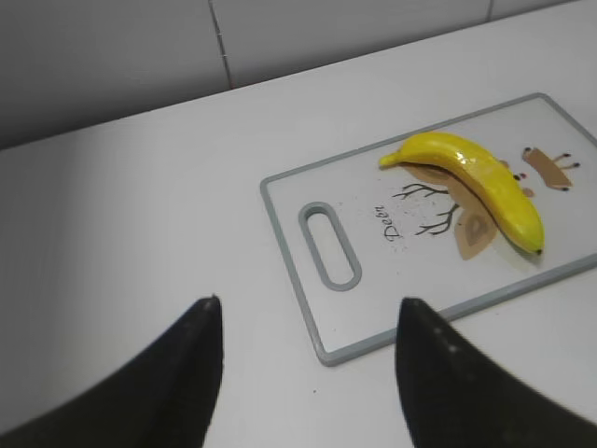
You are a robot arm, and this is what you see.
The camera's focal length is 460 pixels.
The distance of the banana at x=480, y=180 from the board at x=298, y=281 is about 20.5 centimeters.
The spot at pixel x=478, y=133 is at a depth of 53.4 centimeters.
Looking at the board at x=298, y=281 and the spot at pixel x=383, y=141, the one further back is the spot at pixel x=383, y=141.
